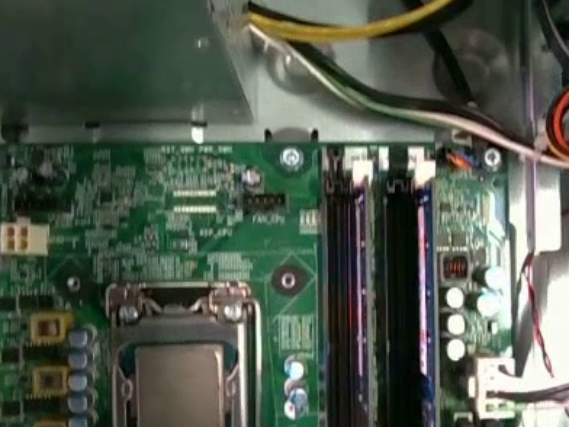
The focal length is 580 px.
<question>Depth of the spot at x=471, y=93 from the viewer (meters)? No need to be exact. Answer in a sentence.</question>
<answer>Along the camera's viewing axis, the spot at x=471, y=93 is 0.22 meters out.</answer>
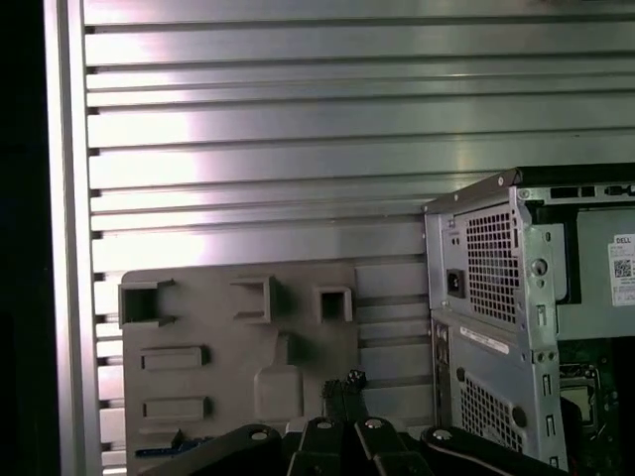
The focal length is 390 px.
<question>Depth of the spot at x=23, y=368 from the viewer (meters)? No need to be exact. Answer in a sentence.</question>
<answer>Along the camera's viewing axis, the spot at x=23, y=368 is 1.10 meters out.</answer>
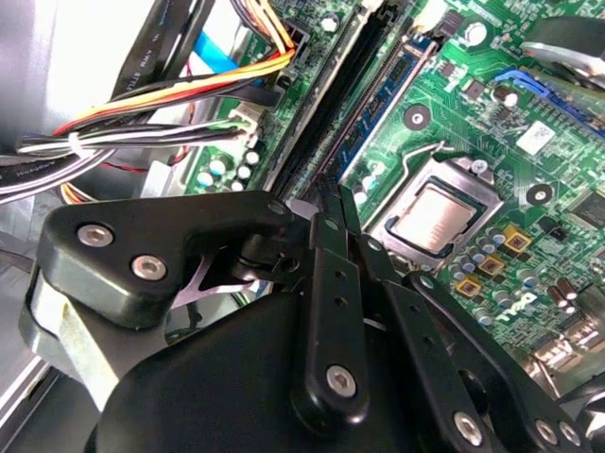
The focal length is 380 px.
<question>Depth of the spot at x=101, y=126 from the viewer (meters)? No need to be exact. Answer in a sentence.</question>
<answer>Along the camera's viewing axis, the spot at x=101, y=126 is 0.13 meters out.</answer>
